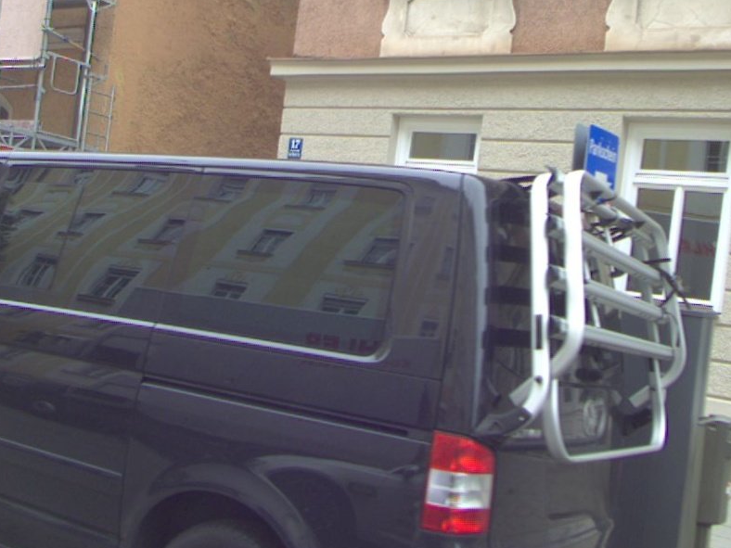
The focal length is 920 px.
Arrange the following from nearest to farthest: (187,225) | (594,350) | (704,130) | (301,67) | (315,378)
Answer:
(594,350)
(315,378)
(187,225)
(704,130)
(301,67)

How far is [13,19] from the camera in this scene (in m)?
12.1

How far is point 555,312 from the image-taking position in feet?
9.01

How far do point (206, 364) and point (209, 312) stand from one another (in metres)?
0.19

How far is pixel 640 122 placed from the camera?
9.30 metres

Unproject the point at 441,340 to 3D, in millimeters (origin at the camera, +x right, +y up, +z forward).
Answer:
(225, -193, 2769)

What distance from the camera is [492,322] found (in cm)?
280

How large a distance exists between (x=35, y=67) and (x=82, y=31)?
46.8 inches

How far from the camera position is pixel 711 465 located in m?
4.31

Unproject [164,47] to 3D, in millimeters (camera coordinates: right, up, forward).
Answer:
(-3077, 3316, 13802)

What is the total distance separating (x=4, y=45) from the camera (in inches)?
477

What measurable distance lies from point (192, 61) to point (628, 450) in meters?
11.6

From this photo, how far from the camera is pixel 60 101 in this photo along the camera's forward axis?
1353cm

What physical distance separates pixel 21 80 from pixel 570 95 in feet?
28.7

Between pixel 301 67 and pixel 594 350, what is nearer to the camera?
pixel 594 350

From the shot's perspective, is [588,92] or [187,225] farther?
[588,92]

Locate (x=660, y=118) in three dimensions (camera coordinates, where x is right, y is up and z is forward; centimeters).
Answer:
(285, 146, 905)

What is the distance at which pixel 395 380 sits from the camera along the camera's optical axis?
2774 mm

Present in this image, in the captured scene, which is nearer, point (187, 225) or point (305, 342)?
point (305, 342)

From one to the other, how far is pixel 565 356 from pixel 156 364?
1434mm

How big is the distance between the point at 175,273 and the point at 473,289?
1.17 meters

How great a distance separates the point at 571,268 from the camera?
2.72 meters

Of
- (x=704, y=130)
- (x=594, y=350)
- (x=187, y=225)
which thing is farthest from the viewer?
(x=704, y=130)
